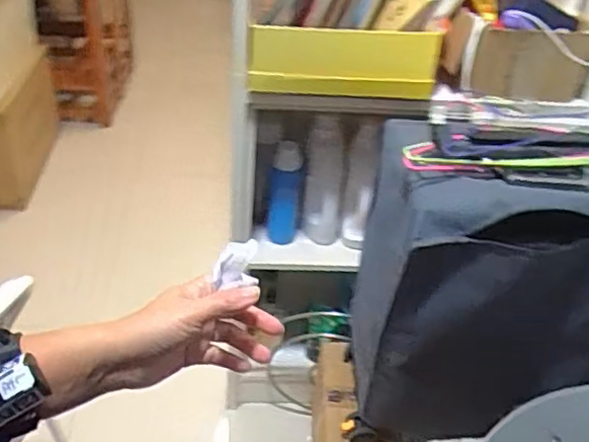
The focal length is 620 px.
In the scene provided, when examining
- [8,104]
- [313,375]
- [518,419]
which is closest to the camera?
[518,419]

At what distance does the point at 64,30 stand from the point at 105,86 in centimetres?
29.8

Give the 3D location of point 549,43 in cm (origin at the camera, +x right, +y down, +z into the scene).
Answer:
(39.5, -27.6, 98.0)

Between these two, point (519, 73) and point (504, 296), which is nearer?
point (504, 296)

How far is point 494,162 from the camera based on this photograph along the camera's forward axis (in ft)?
2.891

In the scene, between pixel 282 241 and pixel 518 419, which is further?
pixel 282 241

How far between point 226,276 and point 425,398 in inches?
24.63

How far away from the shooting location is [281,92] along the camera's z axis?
101.3 centimetres

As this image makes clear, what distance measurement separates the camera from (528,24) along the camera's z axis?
0.980 meters

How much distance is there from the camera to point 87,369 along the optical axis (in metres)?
0.452

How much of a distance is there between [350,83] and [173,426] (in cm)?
101.2

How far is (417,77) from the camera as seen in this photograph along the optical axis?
101.2 cm

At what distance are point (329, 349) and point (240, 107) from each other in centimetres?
57.5

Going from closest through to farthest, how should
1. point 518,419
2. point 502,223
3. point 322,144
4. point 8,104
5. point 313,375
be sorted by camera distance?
point 518,419, point 502,223, point 322,144, point 313,375, point 8,104

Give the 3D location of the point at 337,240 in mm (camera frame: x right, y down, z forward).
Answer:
(93, 43, 1354)

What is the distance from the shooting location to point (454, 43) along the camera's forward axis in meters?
0.994

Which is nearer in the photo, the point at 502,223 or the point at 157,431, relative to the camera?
the point at 502,223

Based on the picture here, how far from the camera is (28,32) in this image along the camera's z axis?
2049 millimetres

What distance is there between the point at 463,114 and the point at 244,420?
38.05 inches

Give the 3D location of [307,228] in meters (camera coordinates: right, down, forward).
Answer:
(0.027, 0.016, 1.347)

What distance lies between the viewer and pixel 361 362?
1.044 m

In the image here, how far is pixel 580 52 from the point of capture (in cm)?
99.8

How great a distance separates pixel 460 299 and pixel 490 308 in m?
0.042
